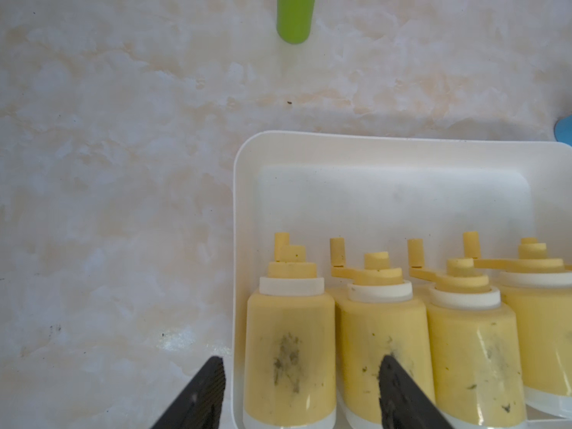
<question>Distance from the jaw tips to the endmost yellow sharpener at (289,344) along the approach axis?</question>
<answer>Approximately 1.9 cm</answer>
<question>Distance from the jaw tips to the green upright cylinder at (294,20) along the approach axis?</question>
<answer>Approximately 19.0 cm</answer>
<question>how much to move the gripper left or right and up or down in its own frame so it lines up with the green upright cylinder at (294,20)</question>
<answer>Left: 0.7 cm, up: 13.1 cm</answer>
